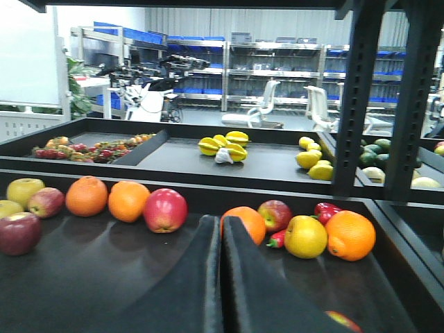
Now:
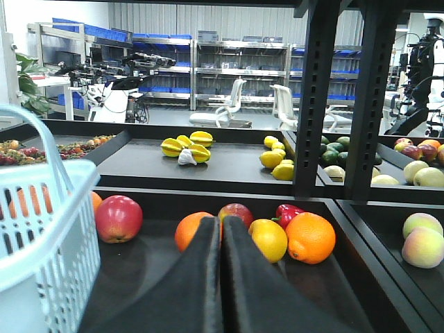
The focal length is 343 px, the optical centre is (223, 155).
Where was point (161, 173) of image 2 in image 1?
[200, 169]
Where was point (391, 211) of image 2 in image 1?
[432, 212]
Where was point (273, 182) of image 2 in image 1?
[311, 182]
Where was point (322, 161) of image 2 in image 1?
[359, 163]
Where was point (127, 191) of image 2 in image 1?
[170, 185]
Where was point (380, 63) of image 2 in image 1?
[425, 65]
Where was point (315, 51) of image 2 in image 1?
[358, 53]
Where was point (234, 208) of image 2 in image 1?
[274, 204]
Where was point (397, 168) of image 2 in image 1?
[437, 171]
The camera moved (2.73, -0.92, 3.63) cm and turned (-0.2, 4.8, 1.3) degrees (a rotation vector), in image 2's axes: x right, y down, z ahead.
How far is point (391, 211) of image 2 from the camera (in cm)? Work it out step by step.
Same point in image 1: (432, 212)
Lens distortion: small
Corrected for the turn = (432, 212) rotated by (0.2, -4.8, -1.3) degrees = (395, 204)
Parallax in y = 204 − 211 = -7 px, too small to triangulate
Estimated depth ≈ 79.7 cm
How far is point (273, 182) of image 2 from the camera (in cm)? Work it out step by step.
Same point in image 1: (311, 182)
Lens distortion: small
Corrected for the turn = (311, 182) rotated by (0.2, -4.8, -1.3) degrees = (281, 179)
Parallax in x = 281 − 273 = 8 px, too small to triangulate
Estimated depth ≈ 91.4 cm
